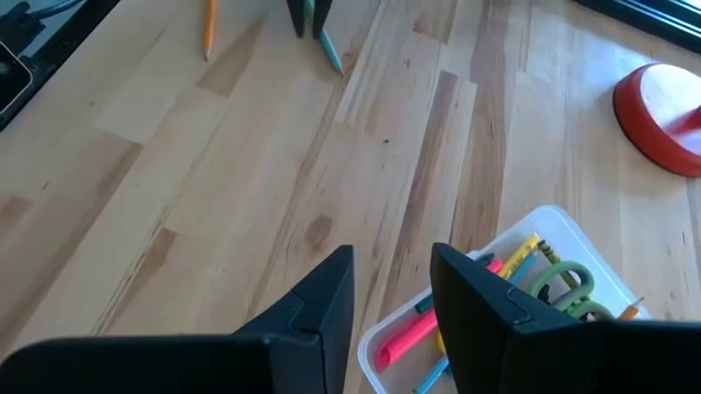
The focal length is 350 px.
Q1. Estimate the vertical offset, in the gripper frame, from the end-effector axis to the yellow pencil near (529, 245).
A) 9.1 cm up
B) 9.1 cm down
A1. B)

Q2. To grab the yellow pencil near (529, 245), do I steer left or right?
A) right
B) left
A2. A)

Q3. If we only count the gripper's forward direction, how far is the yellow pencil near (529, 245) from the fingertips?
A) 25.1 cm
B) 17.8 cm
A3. B)

